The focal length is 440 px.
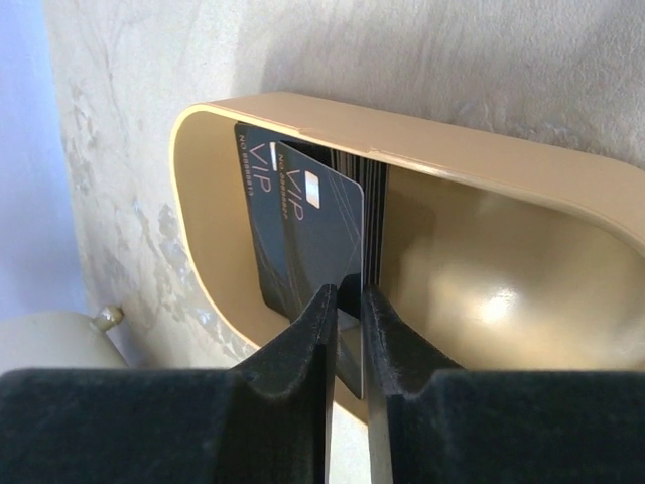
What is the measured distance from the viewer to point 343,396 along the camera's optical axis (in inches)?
6.33

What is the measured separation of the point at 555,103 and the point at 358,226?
64 millimetres

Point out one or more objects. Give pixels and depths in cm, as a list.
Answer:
- tan oval tray (544,167): 9.2 cm

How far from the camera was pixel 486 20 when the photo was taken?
11.6 centimetres

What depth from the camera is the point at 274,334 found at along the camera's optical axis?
194mm

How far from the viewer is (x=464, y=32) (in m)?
0.121

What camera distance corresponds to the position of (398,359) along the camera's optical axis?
83 mm

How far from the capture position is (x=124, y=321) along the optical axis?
0.521 metres

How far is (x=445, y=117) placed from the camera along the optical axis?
5.29 inches

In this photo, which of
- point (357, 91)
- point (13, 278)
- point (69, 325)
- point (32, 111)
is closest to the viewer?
point (357, 91)

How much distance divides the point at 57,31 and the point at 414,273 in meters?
0.334

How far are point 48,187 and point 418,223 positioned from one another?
0.483 m

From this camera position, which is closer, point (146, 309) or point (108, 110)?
point (108, 110)

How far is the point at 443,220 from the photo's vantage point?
14.5cm

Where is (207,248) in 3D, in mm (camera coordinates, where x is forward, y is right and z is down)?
(203, -52, 3)

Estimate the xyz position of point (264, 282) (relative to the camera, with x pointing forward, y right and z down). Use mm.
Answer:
(201, -26, 19)

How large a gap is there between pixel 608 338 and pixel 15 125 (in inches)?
19.74

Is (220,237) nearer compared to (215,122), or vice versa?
(215,122)
